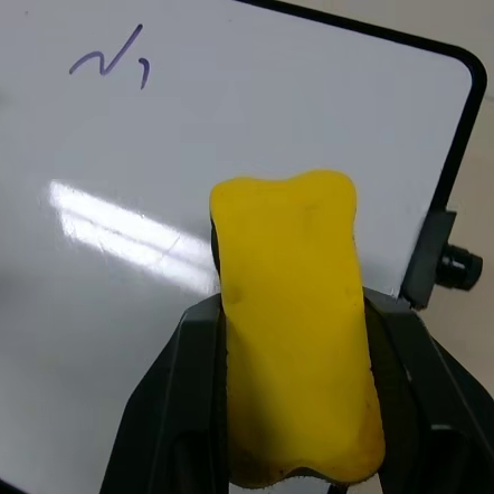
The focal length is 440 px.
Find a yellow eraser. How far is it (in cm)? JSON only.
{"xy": [302, 399], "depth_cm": 8.2}
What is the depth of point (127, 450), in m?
0.062
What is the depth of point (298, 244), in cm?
9.9
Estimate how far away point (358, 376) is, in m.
0.084
